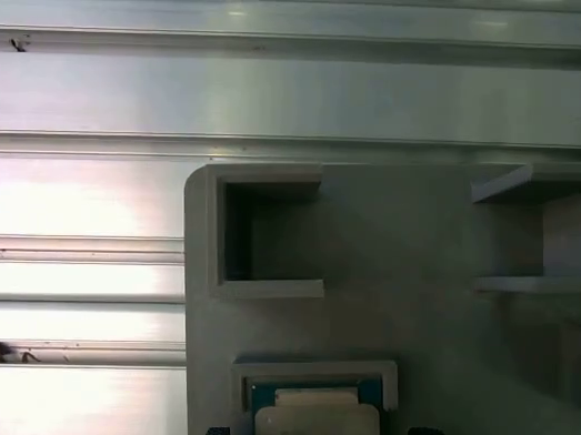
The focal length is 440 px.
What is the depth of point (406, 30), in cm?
17.1
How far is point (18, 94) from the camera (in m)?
0.167
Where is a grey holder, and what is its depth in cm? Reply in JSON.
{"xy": [579, 216], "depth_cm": 14.4}
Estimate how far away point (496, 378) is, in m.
0.165
